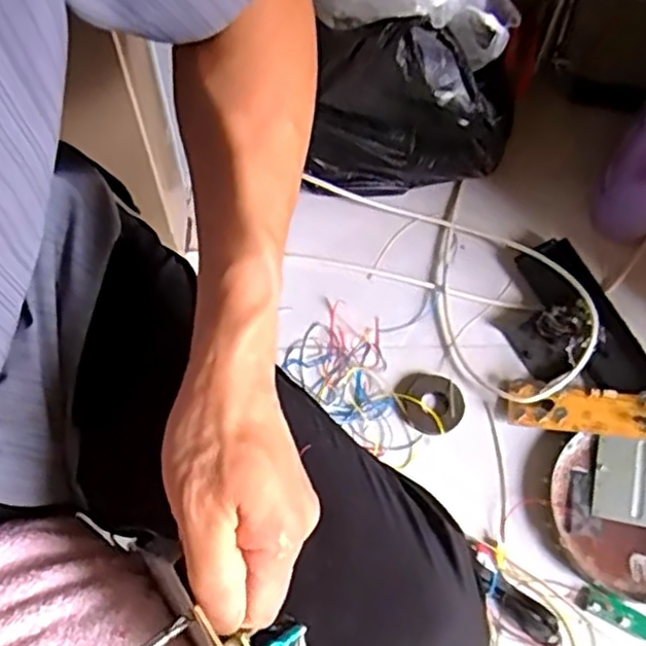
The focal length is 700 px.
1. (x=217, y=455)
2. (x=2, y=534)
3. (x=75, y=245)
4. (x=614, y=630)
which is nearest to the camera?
(x=217, y=455)

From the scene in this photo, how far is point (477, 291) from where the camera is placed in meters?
0.89

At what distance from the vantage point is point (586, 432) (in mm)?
806

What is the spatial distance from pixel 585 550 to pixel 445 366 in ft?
0.82

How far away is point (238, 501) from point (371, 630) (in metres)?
0.12

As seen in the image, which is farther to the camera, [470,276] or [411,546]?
[470,276]

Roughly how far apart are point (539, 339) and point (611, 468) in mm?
166

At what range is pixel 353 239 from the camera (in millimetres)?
902

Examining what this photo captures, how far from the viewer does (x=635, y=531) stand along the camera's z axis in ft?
2.59

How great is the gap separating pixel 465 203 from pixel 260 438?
685mm

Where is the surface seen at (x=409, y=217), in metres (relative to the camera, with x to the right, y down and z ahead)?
(0.111, -0.136, 0.919)

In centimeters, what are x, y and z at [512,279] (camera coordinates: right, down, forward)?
(23.6, -5.4, 89.7)

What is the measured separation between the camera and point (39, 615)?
35.5 centimetres

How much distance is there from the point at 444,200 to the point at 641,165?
22.9 cm

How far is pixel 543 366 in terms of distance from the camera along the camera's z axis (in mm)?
862

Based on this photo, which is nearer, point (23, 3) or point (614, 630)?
point (23, 3)

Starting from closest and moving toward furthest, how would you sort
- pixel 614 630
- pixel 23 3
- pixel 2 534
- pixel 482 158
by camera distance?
pixel 23 3 → pixel 2 534 → pixel 614 630 → pixel 482 158

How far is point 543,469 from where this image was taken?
31.95 inches

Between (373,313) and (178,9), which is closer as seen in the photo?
(178,9)

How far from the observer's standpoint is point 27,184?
300mm

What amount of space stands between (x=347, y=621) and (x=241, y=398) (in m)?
0.14

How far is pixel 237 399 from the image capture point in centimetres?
32.2

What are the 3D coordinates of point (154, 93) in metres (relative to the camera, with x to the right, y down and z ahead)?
(-0.157, -0.215, 0.652)
